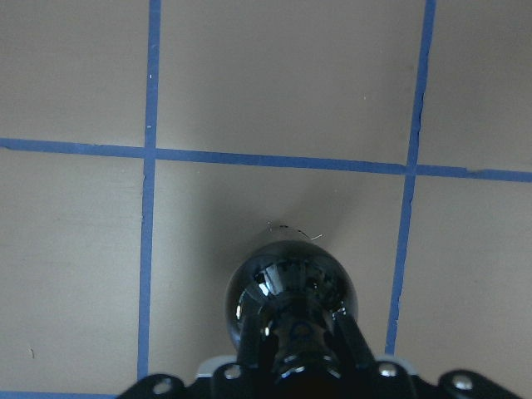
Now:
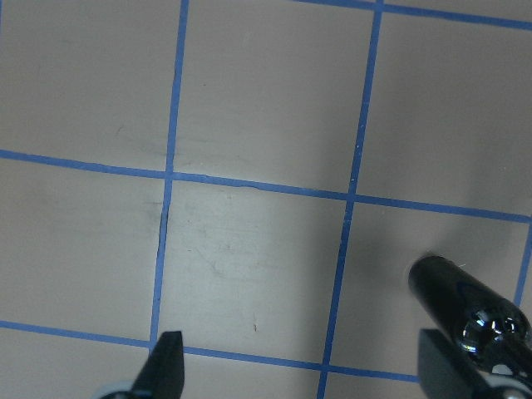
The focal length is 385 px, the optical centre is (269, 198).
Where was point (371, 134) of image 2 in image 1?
[167, 57]
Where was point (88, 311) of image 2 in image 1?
out of view
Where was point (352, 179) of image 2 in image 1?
[149, 126]
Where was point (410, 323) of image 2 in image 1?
hidden
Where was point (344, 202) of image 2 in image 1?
[141, 160]
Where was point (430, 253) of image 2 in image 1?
[271, 224]
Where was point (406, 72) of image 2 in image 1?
out of view
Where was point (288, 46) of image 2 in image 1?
out of view
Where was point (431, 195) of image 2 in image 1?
[263, 143]
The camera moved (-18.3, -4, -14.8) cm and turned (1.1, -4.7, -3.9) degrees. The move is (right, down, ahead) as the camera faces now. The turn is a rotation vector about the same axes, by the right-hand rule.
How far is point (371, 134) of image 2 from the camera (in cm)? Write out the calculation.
In image 1: (167, 57)
Lens distortion: small
Corrected for the turn = (167, 57) rotated by (-1.1, 4.7, 3.9) degrees = (210, 62)
Shift in x = 210 - 371 = -161 px
Pixels from centre = 210 - 269 = -59 px
Depth = (focal length × move right - pixels from centre × move ahead) / shift = (385 × (-18.3) - (-59) × (-14.8)) / (-161) = (-7045.5 - 873.2) / (-161) = -7918.7 / (-161) = 49.2 cm
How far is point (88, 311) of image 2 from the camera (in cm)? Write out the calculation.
In image 1: out of view, so can't triangulate
Estimated depth ≈ 53.1 cm
